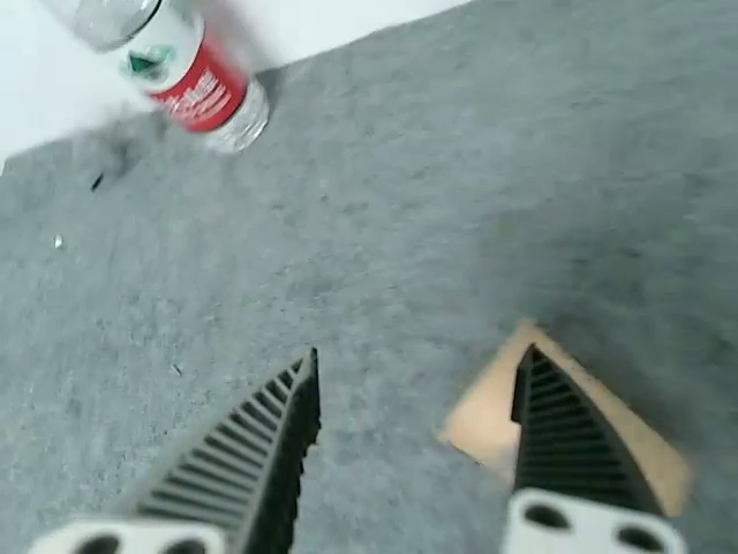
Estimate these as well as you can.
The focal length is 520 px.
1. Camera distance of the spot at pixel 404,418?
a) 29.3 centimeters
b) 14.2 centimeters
a) 29.3 centimeters
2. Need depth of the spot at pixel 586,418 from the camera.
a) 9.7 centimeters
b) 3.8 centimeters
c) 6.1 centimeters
a) 9.7 centimeters
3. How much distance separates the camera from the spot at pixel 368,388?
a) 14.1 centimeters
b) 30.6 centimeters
b) 30.6 centimeters
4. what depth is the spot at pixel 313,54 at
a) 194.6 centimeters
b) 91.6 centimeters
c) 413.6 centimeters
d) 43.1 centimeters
d) 43.1 centimeters
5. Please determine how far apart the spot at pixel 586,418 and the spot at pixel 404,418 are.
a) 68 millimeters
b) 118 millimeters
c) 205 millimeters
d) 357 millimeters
c) 205 millimeters
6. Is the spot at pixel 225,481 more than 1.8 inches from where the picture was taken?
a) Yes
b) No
a) Yes
